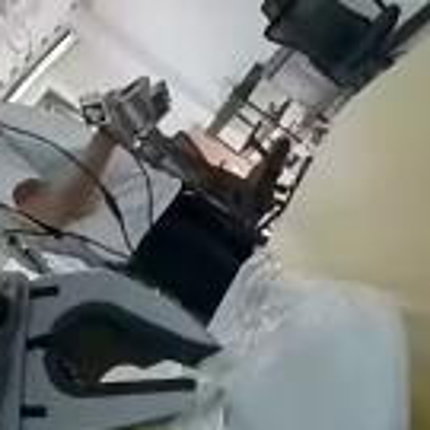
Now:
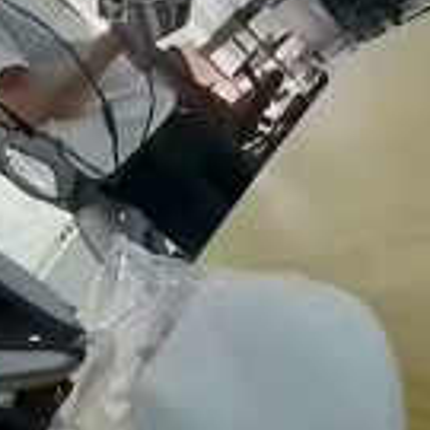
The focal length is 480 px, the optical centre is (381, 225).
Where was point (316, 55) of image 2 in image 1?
[319, 117]
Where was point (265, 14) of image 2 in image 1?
[263, 86]
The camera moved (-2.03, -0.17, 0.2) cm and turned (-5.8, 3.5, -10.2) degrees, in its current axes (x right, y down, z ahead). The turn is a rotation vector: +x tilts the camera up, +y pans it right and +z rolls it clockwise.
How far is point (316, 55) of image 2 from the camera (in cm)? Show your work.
Match in image 1: (319, 117)
Lens distortion: too large to triangulate
Depth ≈ 448.1 cm
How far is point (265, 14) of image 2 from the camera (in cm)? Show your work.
Match in image 1: (263, 86)
Lens distortion: too large to triangulate
Depth ≈ 440.1 cm
